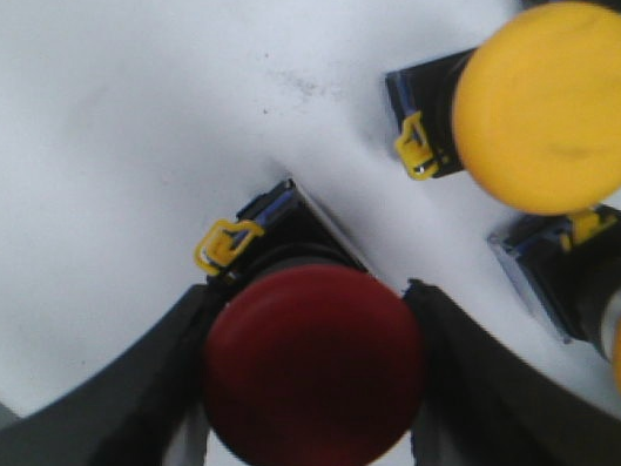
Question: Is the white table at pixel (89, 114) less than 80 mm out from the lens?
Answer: No

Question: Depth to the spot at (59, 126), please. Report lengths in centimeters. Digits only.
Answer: 17.0

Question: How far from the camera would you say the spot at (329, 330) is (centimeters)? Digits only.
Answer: 9.8

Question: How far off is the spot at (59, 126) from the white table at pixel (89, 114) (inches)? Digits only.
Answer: 0.4

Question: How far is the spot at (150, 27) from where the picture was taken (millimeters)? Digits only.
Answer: 165

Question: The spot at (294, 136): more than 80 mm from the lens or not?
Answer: Yes

